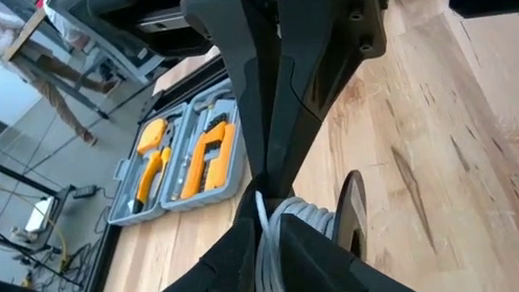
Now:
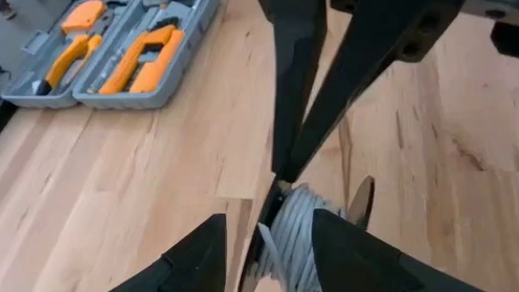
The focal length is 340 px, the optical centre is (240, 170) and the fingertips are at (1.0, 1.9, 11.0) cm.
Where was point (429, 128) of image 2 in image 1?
[490, 143]
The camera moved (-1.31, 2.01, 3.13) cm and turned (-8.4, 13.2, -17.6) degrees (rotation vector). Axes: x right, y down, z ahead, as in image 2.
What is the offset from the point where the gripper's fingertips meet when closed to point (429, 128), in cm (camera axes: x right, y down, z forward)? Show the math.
Same point in image 1: (490, 143)
Lens distortion: small
With the camera's turn undone = (490, 143) rotated by (8.4, -13.2, 17.6) degrees = (391, 157)
Shift in x = 391 − 429 = -38 px
Pixels from centre = 391 − 240 = 151 px
Depth = (focal length × move right − pixels from centre × move ahead) ÷ shift = (340 × (-1.31) − 151 × 3.13) ÷ (-38) = (-445.4 − 472.63) ÷ (-38) = -918.03 ÷ (-38) = 24.2 cm
Right of the camera ≈ 13.6 cm
Down from the camera ≈ -3.1 cm
Offset = (right, down, depth) − fingertips = (13.6, -3.1, 24.2) − (1.0, 1.9, 11.0) = (12.6, -5.0, 13.2) cm
Is that point where the fingertips would close? no
